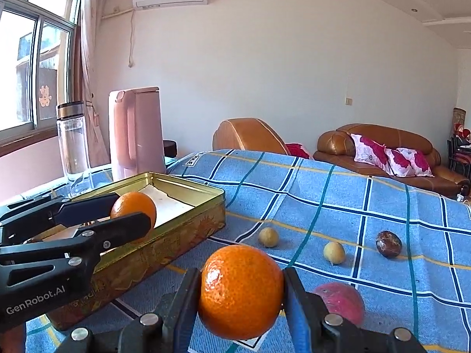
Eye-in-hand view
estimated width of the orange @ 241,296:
35mm
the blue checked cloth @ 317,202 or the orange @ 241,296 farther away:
The blue checked cloth
